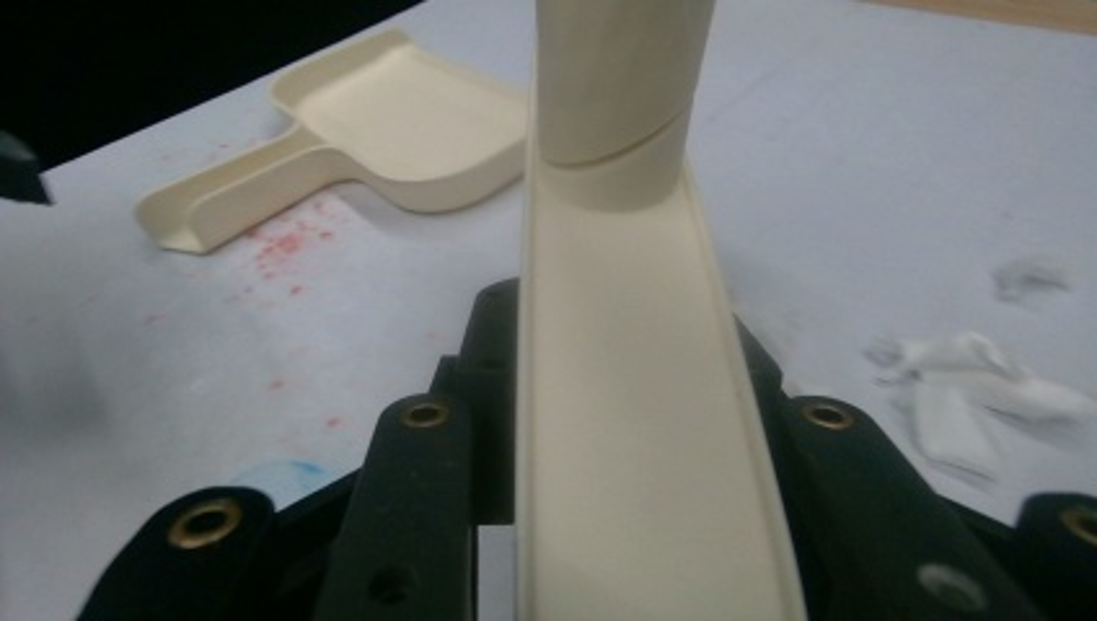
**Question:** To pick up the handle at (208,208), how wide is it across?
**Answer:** Maybe 3.0 centimetres.

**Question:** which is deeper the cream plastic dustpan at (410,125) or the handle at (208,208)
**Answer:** The cream plastic dustpan, I'd say.

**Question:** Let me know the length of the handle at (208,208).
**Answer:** It measures roughly 8.5 centimetres.

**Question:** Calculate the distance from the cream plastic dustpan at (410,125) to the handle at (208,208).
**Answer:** Best guess: 10.6 centimetres.

